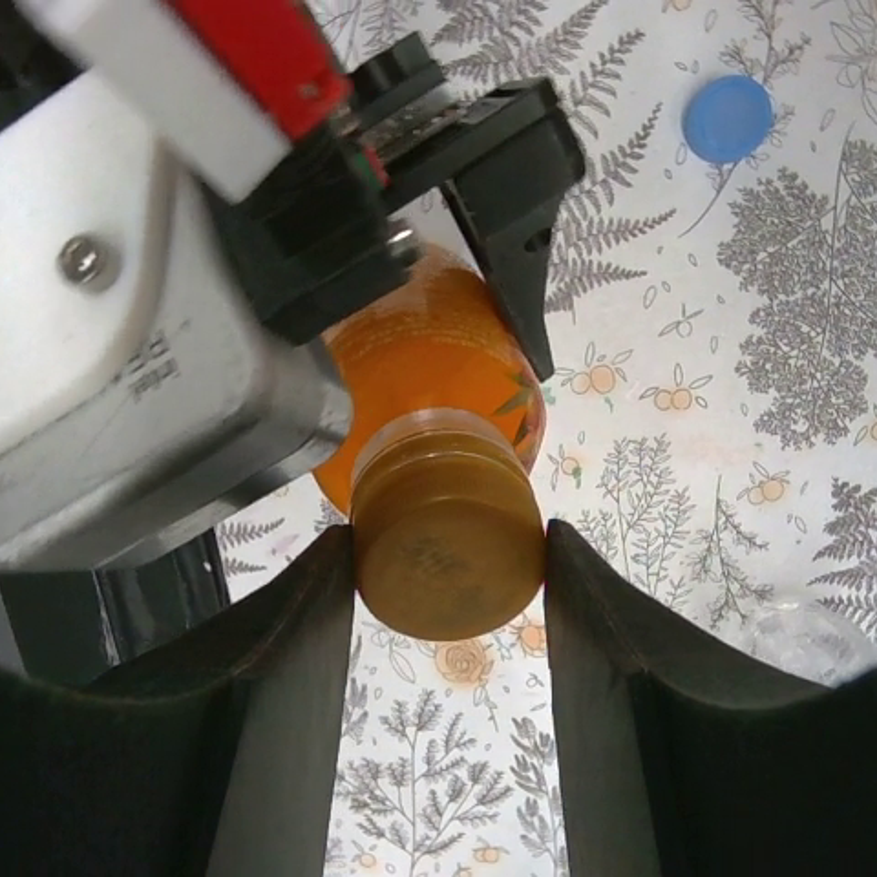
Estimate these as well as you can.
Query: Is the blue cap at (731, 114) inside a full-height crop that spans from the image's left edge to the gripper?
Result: No.
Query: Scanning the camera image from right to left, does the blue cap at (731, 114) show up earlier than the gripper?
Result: Yes.
